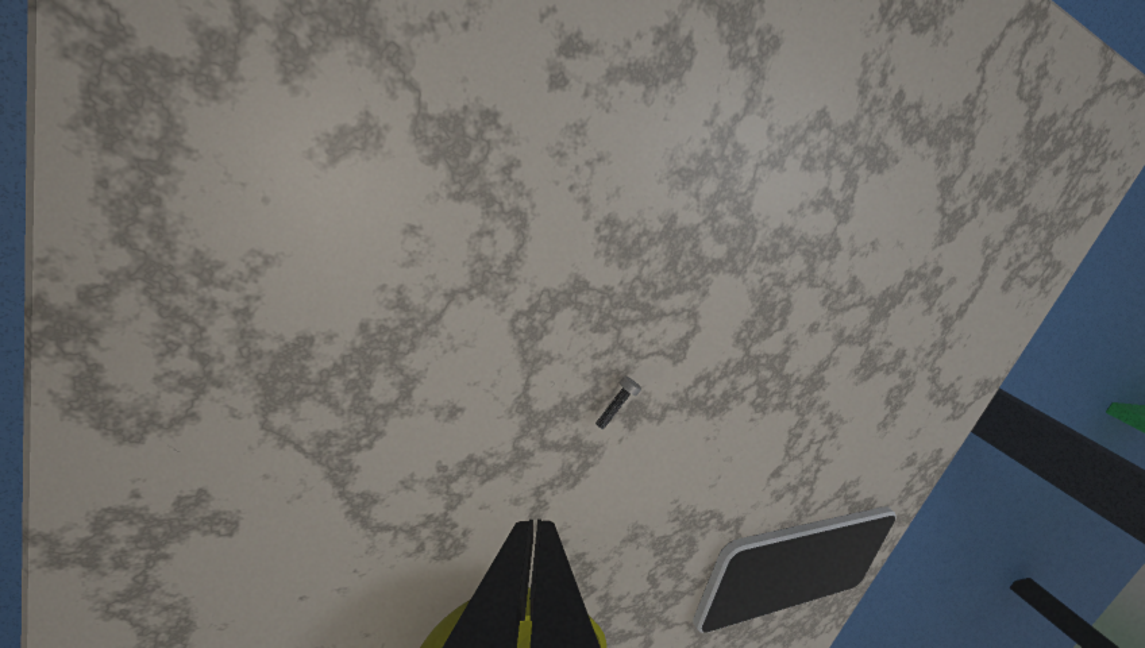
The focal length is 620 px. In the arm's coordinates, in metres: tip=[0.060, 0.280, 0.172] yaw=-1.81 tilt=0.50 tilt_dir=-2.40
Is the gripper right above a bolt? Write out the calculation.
Bolt: at (619, 401)
Where the gripper would land: (442, 346)
Offset right in the image ~ 0.070 m
Offset up in the image ~ -0.043 m
Image right, in the arm's axes = (cos(yaw), sin(yaw)) = (cos(-1.81), sin(-1.81)) = (-0.237, -0.972)
Image up, in the arm's axes = (-sin(yaw), cos(yaw)) = (0.972, -0.237)
Move = offset right * image right + offset up * image up = 0.070 * (-0.237, -0.972) + (-0.043) * (0.972, -0.237) = (-0.058, -0.058) m
New position = tip + move = (0.060, 0.280) + (-0.058, -0.058) = (0.002, 0.222) m
Distance to move = sqrt((-0.058)**2 + (-0.058)**2) = 0.082 m
Lined up (within 0.02 m)? 0.082 >= 0.02, so no
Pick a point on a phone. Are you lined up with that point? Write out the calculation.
Phone: at (790, 567)
Where the gripper would land: (442, 346)
Offset right in the image ~ 0.199 m
Offset up in the image ~ -0.218 m
Image right, in the arm's axes = (cos(yaw), sin(yaw)) = (cos(-1.81), sin(-1.81)) = (-0.237, -0.972)
Image up, in the arm's axes = (-sin(yaw), cos(yaw)) = (0.972, -0.237)
Move = offset right * image right + offset up * image up = 0.199 * (-0.237, -0.972) + (-0.218) * (0.972, -0.237) = (-0.259, -0.142) m
New position = tip + move = (0.060, 0.280) + (-0.259, -0.142) = (-0.199, 0.138) m
Distance to move = sqrt((-0.259)**2 + (-0.142)**2) = 0.295 m
Lined up (within 0.02 m)? 0.295 >= 0.02, so no
